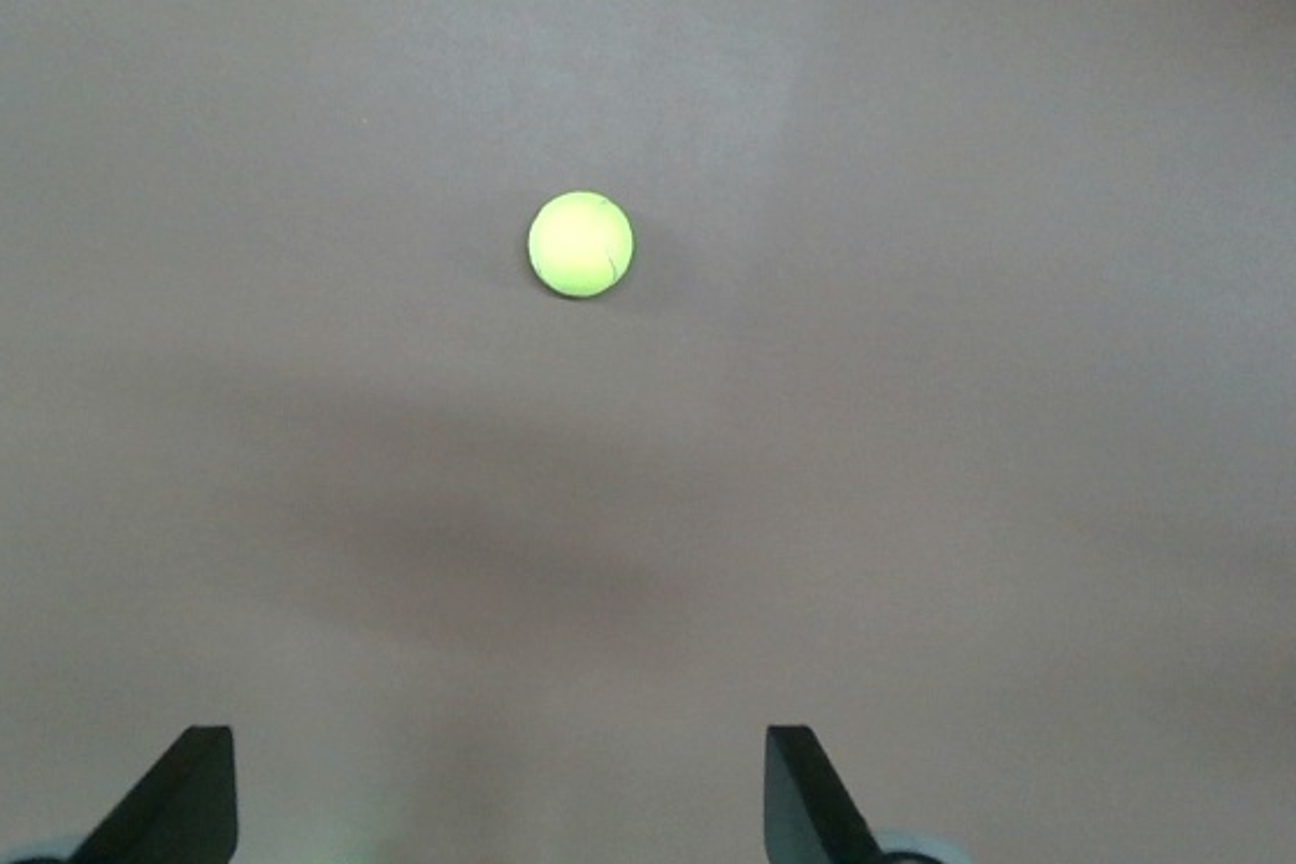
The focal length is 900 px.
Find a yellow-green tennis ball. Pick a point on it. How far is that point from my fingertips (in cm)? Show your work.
Where the fingertips would meet: pixel (503, 740), depth: about 16.4 cm
Yellow-green tennis ball: pixel (581, 240), depth: about 55.6 cm
Ahead = object depth - fingertip depth = 55.6 - 16.4 = 39.2 cm
Right of the fingertips: about 2.4 cm
Down from the fingertips: about -16.1 cm
Distance = sqrt(ahead^2 + right^2 + down^2) = sqrt(39.2^2 + 2.4^2 + (-16.1)^2) = 42.4 cm
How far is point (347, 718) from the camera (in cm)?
68.3
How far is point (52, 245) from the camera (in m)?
0.607
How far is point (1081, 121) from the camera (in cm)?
60.3
